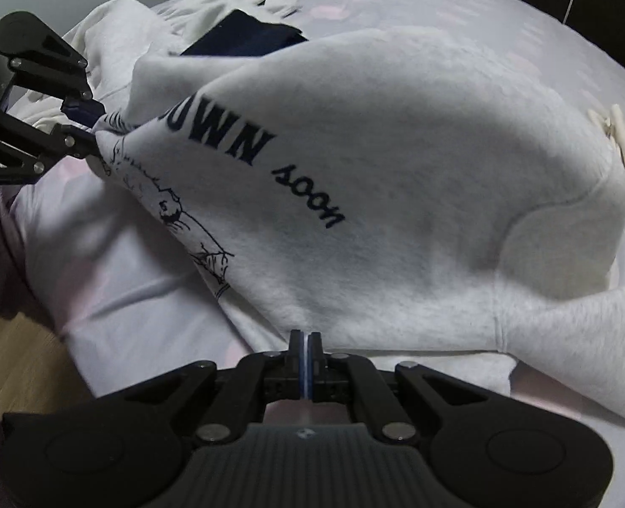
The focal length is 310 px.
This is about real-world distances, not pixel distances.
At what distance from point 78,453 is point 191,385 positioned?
3.8cm

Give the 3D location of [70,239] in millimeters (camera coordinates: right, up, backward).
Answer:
(-211, 15, -216)

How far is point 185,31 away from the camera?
36.8 centimetres

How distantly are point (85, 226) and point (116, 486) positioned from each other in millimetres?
254

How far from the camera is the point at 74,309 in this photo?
191 millimetres

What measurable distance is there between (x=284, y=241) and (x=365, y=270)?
4.0 cm

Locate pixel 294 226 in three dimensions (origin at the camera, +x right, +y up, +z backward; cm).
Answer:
(-0.8, 1.3, -14.5)

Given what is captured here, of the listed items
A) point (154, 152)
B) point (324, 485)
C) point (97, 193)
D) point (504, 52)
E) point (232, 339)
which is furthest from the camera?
point (504, 52)

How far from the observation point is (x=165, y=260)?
0.201 meters

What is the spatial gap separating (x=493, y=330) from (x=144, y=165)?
201 millimetres

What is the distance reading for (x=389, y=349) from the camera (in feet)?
0.467

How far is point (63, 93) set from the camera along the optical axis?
0.442 feet

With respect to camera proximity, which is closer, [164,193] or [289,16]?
[164,193]

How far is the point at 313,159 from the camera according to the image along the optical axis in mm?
130

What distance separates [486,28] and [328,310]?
2.159 feet

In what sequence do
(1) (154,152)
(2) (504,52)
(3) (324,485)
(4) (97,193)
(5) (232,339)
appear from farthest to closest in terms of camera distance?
1. (2) (504,52)
2. (4) (97,193)
3. (5) (232,339)
4. (1) (154,152)
5. (3) (324,485)

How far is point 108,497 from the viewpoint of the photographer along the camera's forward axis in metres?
0.031

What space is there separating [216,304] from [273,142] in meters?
0.108

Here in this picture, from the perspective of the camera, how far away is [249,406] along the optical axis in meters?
0.067

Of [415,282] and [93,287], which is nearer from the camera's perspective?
[415,282]

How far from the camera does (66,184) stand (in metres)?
0.245

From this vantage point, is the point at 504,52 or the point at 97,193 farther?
the point at 504,52

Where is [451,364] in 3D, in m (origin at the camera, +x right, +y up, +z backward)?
(0.070, -0.055, -0.141)
